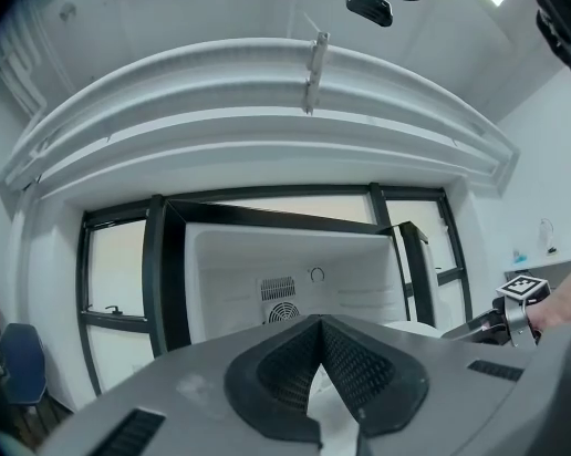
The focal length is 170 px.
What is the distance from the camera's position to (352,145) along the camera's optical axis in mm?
1005

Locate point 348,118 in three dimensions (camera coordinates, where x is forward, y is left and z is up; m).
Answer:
(0.892, -0.364, 0.689)

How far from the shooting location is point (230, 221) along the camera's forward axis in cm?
16.7

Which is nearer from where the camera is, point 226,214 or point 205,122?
point 226,214

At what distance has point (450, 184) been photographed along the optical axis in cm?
116.6

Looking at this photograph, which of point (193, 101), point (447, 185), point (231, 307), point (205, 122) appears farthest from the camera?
point (447, 185)

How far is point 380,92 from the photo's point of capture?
2.252 ft

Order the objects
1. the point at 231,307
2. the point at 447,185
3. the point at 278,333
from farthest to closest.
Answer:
the point at 447,185, the point at 231,307, the point at 278,333

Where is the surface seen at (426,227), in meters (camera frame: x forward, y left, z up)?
(1.188, -1.264, 0.016)

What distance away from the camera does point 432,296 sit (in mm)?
258

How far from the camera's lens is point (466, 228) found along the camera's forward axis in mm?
1026

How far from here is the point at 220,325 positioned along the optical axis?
0.996ft

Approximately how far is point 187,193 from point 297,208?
0.80 metres

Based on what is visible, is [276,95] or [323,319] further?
[276,95]

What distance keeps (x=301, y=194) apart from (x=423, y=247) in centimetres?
98.2

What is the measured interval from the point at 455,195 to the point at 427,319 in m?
1.71

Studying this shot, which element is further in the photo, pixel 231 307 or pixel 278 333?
pixel 231 307

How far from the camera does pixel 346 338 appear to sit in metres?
0.07

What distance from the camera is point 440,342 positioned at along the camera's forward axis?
0.155 feet

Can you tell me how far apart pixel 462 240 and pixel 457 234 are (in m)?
0.08

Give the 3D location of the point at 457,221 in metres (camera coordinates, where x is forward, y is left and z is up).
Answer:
(1.126, -1.670, 0.079)

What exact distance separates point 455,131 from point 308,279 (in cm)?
156.5

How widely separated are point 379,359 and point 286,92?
978 mm
